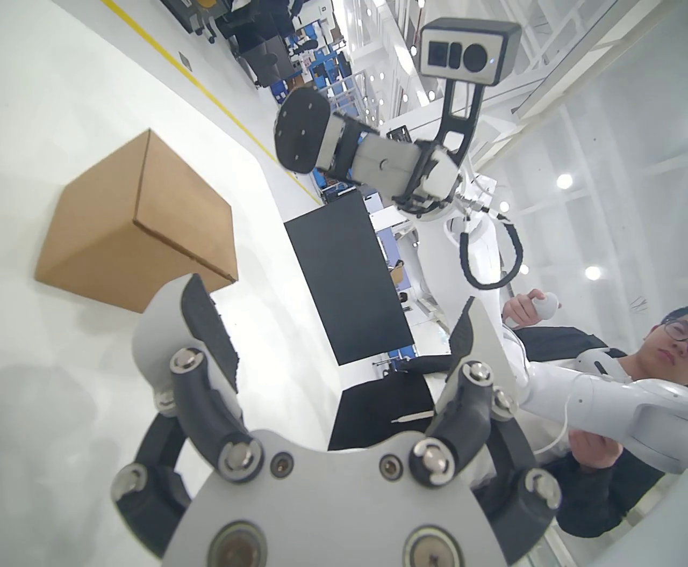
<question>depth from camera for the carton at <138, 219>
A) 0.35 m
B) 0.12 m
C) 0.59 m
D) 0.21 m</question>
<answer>B) 0.12 m</answer>
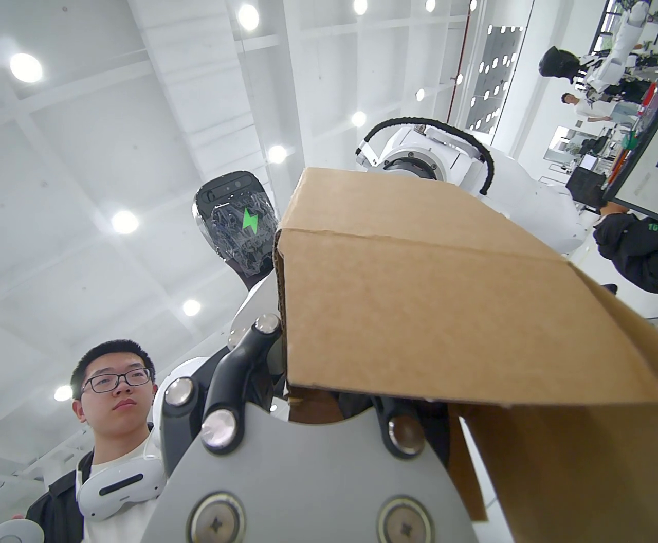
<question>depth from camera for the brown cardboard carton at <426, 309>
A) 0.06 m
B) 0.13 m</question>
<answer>A) 0.06 m</answer>
